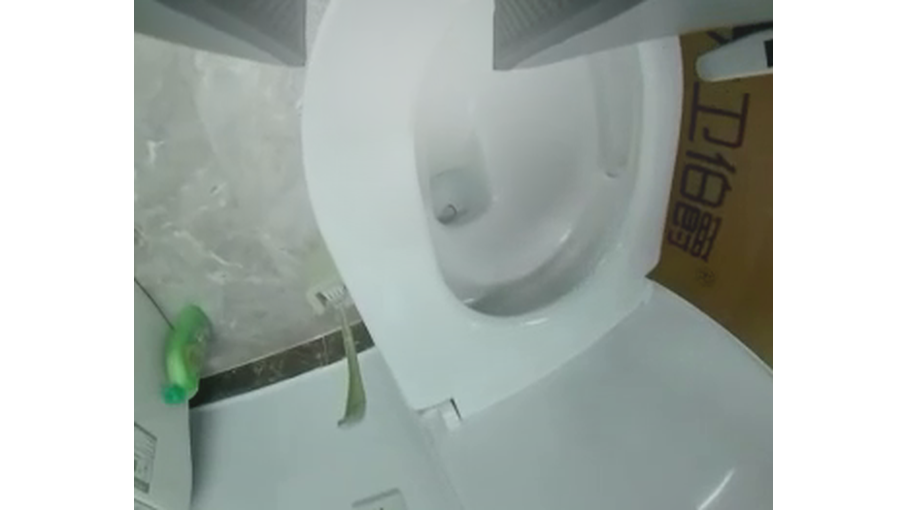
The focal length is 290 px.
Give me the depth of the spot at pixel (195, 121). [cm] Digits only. 35.2
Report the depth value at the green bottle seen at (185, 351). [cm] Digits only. 42.6
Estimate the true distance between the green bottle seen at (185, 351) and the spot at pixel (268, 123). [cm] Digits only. 47.4
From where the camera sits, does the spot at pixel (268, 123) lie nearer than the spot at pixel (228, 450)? Yes
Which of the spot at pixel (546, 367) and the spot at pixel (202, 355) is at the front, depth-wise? spot at pixel (546, 367)
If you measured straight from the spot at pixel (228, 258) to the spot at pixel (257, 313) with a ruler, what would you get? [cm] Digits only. 16.0
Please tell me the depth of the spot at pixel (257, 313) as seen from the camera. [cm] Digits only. 59.9
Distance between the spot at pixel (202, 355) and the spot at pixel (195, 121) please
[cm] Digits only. 47.7
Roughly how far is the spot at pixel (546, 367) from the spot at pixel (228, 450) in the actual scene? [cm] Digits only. 67.9
